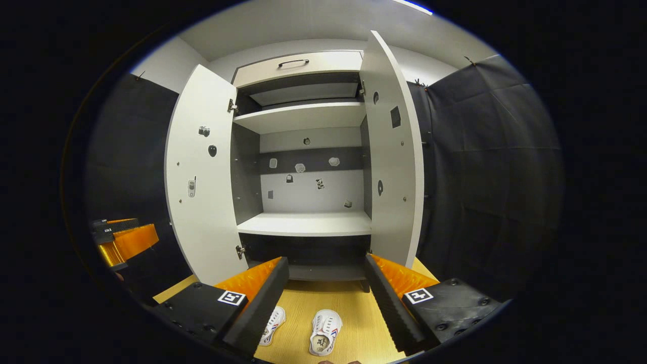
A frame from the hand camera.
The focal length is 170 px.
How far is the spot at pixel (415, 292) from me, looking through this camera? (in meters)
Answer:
0.062 m.
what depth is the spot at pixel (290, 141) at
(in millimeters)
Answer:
743 mm.
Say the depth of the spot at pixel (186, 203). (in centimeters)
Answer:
28.8 cm.
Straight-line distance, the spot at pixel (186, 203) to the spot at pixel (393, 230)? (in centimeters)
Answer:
48.1 cm.
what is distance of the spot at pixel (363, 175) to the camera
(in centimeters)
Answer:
72.4 cm.
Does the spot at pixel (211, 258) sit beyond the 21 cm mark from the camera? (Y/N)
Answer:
Y.
